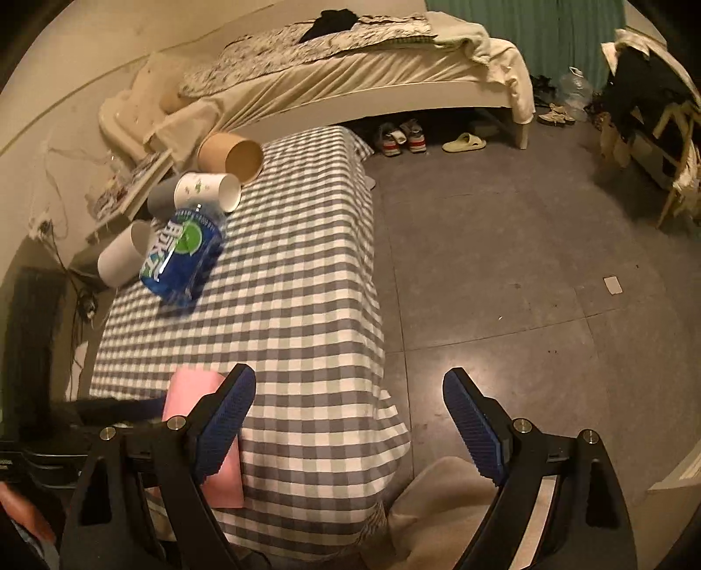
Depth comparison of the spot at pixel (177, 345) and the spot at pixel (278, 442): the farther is the spot at pixel (177, 345).
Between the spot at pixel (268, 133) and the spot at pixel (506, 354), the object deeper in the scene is the spot at pixel (268, 133).
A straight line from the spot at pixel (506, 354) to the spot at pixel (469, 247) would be 0.38 meters long.
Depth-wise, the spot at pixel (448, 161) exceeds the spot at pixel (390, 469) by 0.95 meters.
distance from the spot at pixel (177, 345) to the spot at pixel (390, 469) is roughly 0.23 meters
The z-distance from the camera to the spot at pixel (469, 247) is 0.83 meters.
